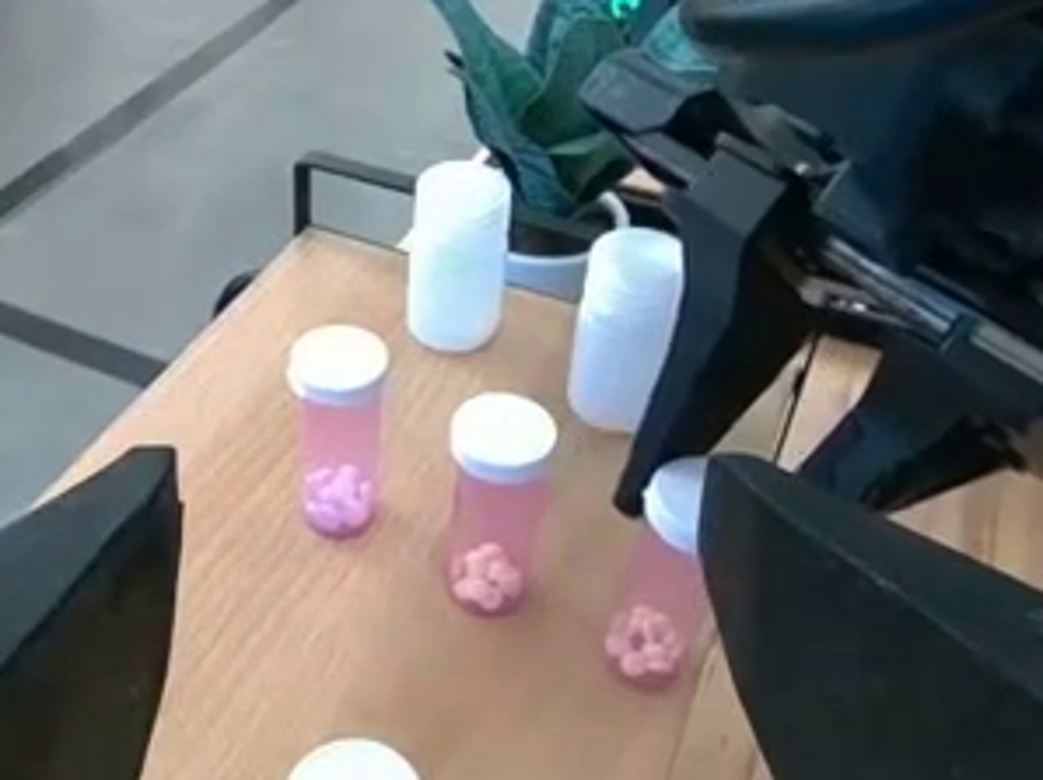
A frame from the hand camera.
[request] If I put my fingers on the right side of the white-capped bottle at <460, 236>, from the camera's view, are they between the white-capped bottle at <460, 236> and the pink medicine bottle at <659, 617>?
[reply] yes
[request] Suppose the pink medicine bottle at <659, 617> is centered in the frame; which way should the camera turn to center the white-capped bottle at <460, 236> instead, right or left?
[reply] left
